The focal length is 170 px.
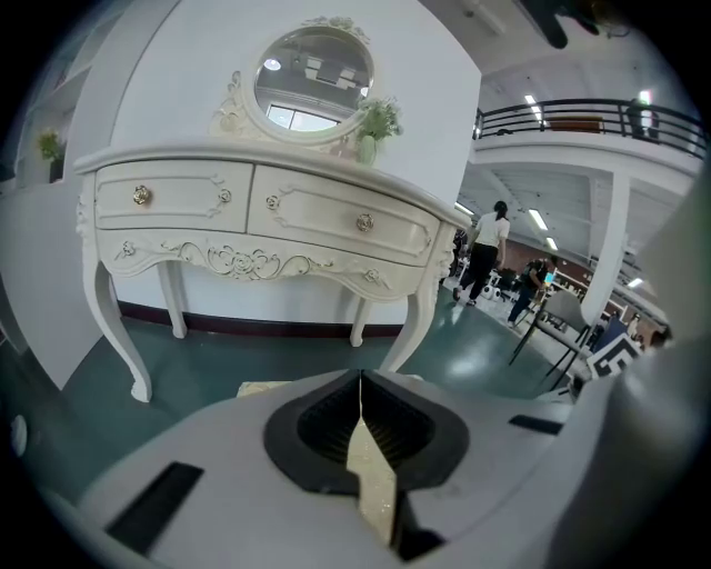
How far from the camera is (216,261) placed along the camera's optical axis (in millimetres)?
250

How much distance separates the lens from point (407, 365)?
3.256ft

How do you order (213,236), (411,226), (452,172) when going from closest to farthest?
(213,236)
(411,226)
(452,172)

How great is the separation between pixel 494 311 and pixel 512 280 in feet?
7.106

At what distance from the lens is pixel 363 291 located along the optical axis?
35.9 cm

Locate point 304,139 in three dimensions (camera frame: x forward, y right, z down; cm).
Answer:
(48.6, -19.3, -53.7)

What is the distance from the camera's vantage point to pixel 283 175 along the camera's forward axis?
23.7 cm

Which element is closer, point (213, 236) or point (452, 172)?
point (213, 236)

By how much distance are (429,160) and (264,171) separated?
2.707 feet

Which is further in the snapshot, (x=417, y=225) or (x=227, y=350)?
(x=227, y=350)

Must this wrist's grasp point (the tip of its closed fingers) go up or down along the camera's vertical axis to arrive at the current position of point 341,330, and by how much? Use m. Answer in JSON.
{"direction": "down", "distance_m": 0.216}

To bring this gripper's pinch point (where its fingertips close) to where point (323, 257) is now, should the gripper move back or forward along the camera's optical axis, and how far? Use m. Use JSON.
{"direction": "forward", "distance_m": 0.200}

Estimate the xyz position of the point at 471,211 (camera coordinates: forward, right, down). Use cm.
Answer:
(502.8, 407.6, -262.1)

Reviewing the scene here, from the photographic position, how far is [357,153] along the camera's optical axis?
0.523 m

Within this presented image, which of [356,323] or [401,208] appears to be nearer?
[401,208]

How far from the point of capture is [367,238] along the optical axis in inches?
12.22

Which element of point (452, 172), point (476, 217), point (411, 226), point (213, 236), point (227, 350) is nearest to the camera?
point (213, 236)

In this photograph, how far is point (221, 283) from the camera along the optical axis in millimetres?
655

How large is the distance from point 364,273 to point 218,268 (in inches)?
11.16

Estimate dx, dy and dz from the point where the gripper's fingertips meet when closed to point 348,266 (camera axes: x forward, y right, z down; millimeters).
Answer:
(216, -26, -90)

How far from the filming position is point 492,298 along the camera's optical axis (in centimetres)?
404.6

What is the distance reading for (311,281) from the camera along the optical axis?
0.800 m

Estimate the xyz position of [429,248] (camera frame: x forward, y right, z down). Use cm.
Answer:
(37.8, 17.2, -8.7)

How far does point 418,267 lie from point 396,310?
28.14 inches

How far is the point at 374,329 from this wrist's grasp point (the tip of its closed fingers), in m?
0.966

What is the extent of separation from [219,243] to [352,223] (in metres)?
0.244

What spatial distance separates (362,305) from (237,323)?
65.3 centimetres
